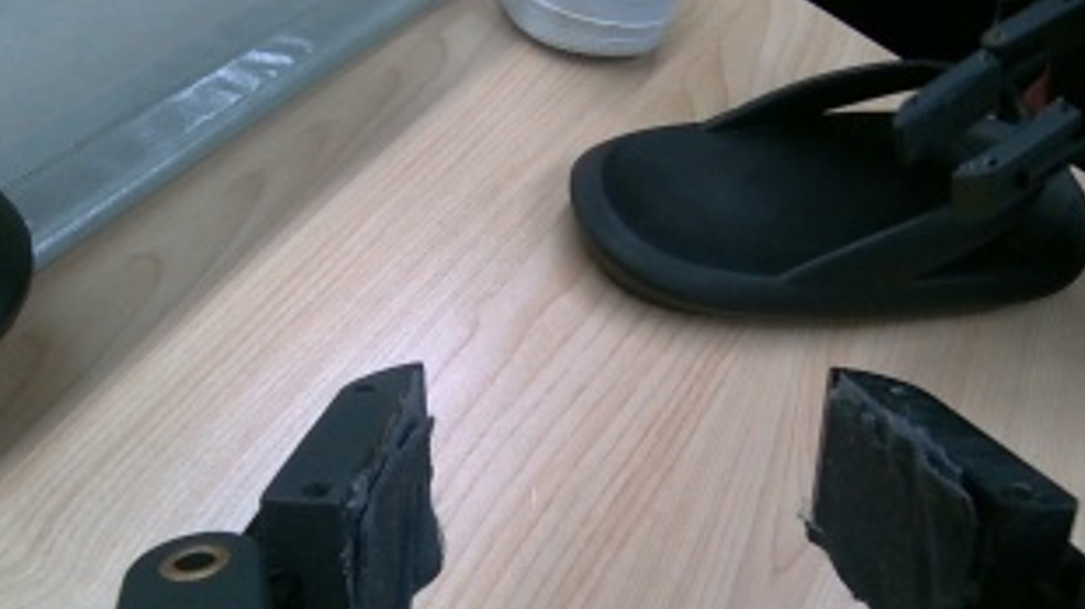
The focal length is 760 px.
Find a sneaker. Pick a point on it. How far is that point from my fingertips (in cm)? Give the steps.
Where the fingertips would meet: pixel (618, 456), depth: about 11.2 cm
Sneaker: pixel (624, 33), depth: about 33.8 cm
Ahead = object depth - fingertip depth = 33.8 - 11.2 = 22.6 cm
Right of the fingertips: about 2.5 cm
Down from the fingertips: about -17.6 cm
Straight-line distance = sqrt(ahead^2 + right^2 + down^2) = sqrt(22.6^2 + 2.5^2 + (-17.6)^2) = 28.8 cm
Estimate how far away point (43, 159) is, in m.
0.24
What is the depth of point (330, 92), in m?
0.30
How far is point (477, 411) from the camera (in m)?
0.24
